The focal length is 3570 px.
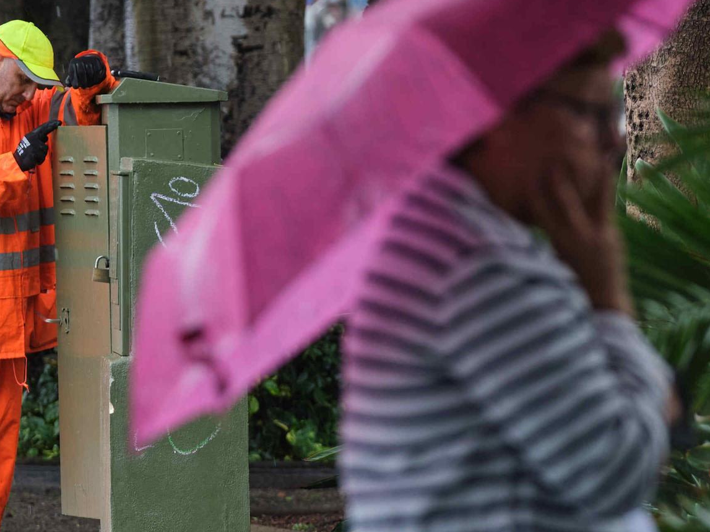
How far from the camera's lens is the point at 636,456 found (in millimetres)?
4419

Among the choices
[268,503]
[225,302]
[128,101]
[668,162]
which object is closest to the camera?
[225,302]

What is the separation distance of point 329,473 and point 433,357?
1269 centimetres

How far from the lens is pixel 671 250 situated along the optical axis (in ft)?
23.4

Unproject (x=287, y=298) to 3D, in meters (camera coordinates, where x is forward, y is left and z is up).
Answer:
(4.39, 0.08, -0.04)

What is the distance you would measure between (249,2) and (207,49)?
0.34m

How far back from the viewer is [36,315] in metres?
12.9

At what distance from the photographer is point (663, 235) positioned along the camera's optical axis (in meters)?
7.26

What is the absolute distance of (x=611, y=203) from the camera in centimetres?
493

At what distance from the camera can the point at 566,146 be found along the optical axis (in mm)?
4640

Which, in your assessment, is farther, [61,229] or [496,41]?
[61,229]

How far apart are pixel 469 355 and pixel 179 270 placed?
0.38m

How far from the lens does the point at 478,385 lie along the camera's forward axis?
173 inches

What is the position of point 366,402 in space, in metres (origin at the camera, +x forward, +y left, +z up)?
(4.65, -0.01, -0.18)

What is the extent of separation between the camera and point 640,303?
7.08 metres

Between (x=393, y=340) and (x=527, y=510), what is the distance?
28cm

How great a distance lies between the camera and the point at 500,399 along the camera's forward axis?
438cm

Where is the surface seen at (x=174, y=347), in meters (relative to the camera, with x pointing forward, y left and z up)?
(4.46, 0.23, -0.10)

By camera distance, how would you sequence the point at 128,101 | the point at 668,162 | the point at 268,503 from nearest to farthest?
1. the point at 668,162
2. the point at 128,101
3. the point at 268,503

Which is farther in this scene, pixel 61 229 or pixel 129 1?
pixel 129 1

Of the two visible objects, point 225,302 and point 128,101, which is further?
point 128,101

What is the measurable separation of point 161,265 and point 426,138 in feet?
1.37

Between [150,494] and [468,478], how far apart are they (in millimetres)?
7174
